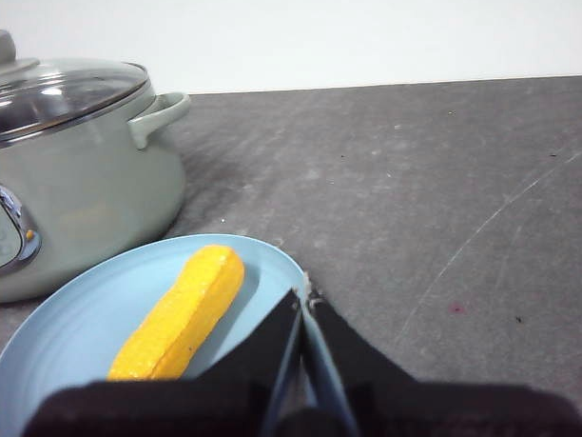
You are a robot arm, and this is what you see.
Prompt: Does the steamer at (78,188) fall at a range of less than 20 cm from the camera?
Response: No.

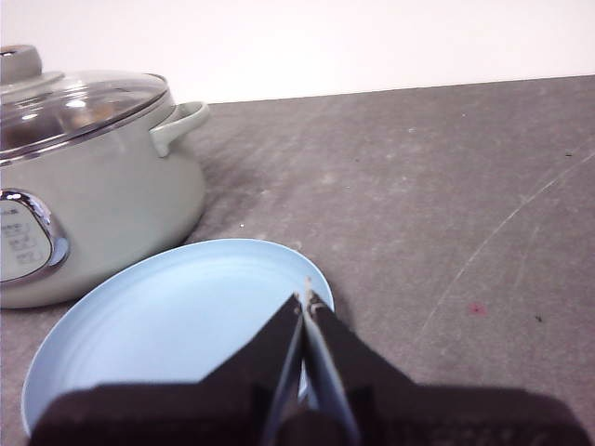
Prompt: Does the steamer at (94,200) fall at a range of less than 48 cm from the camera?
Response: Yes.

